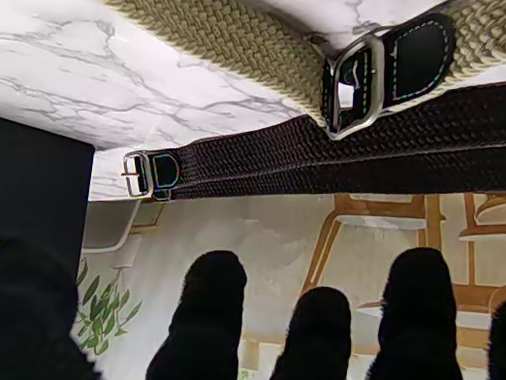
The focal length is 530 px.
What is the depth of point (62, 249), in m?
0.452
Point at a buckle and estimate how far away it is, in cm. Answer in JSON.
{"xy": [364, 52], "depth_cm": 23.8}
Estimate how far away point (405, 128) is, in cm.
30.1
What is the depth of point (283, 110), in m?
0.346
